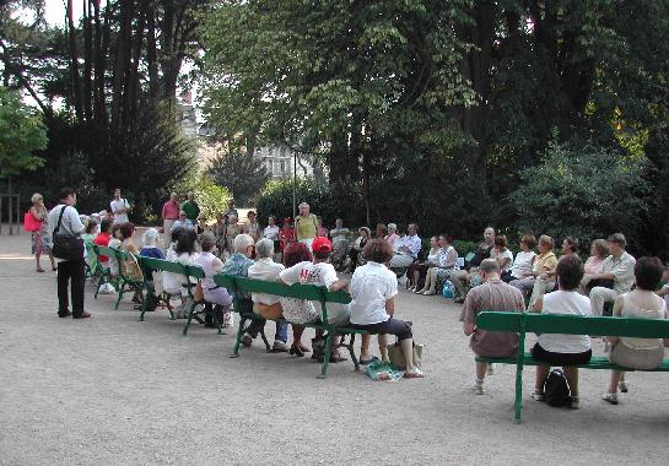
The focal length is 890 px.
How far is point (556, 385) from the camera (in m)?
7.215
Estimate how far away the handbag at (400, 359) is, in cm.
832.0
